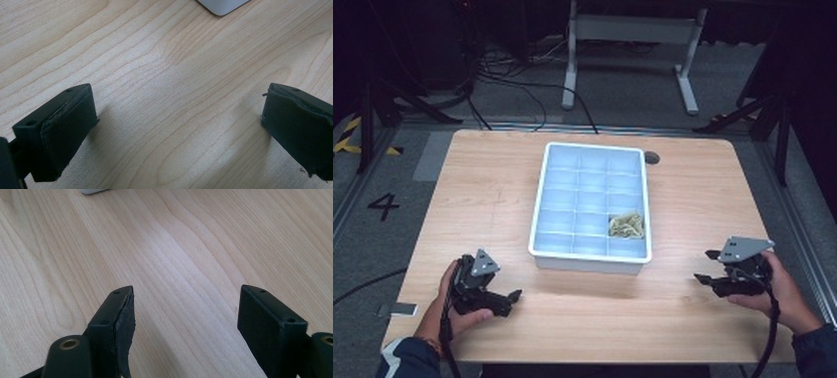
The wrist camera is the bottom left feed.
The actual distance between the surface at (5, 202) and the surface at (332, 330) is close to 10.8 in.
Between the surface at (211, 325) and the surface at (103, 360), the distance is 4.1 in.
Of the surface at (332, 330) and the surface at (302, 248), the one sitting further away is the surface at (302, 248).
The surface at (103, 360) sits 2.7 in from the camera.
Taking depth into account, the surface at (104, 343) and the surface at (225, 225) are 6.3 in apart.
